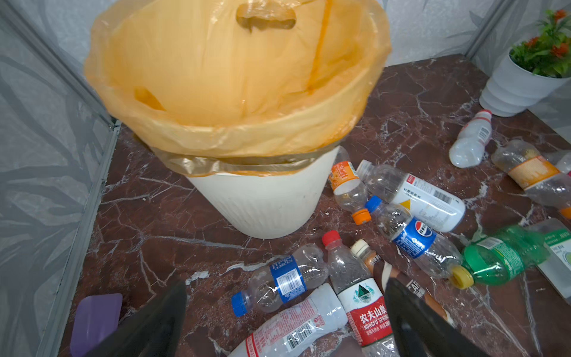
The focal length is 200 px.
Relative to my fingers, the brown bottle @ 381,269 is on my right.
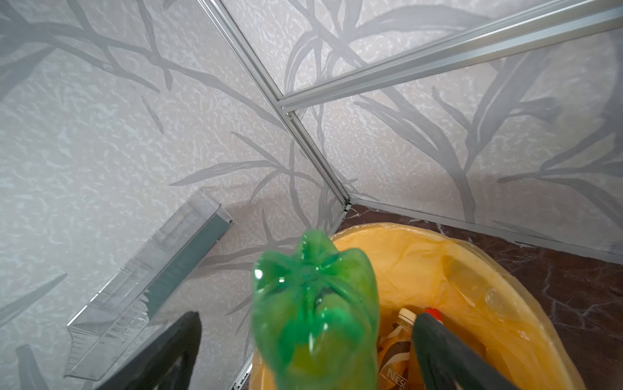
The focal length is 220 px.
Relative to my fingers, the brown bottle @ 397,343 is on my right.
